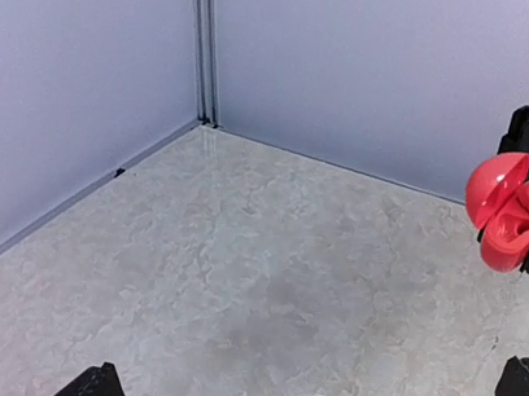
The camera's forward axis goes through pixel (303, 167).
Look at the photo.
[request] Determine the vector, in millimeters, from the camera's origin to the lid, with components along x right, y down, z forward.
[reply] 86, 4, 189
